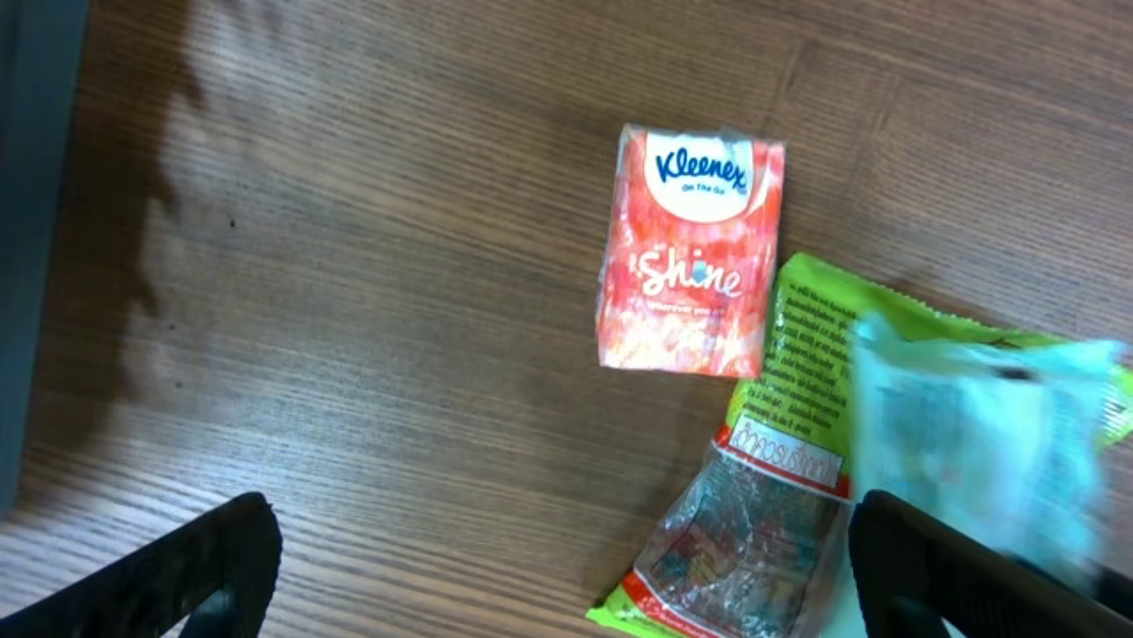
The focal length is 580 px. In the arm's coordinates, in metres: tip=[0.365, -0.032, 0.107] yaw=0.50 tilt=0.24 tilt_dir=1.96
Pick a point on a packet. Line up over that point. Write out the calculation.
Packet: pixel (698, 185)
Going straight down, the gripper lands at: (555, 340)
Error right in the picture ≈ 0.041 m
Error up in the picture ≈ 0.056 m
Picture right, in the arm's axes = (cos(yaw), sin(yaw)) = (cos(0.50), sin(0.50)) = (0.878, 0.479)
Picture up, in the arm's axes = (-sin(yaw), cos(yaw)) = (-0.479, 0.878)
Move = error right · picture right + error up · picture up = 0.041 · (0.878, 0.479) + 0.056 · (-0.479, 0.878) = (0.009, 0.069) m
New position = tip + move = (0.365, -0.032) + (0.009, 0.069) = (0.374, 0.037) m
Distance to move = √(0.009² + 0.069²) = 0.070 m
Already lined up (within 0.02 m)? 0.070 ≥ 0.02, so no
